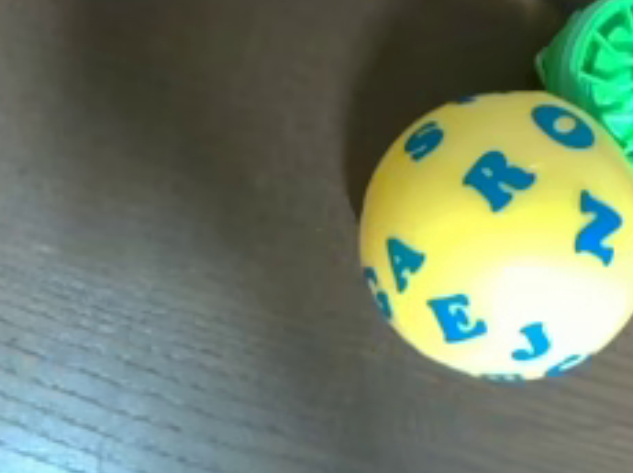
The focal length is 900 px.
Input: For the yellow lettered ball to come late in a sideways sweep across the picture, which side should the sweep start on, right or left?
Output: Left.
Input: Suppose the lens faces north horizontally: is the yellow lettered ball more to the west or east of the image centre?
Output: East.
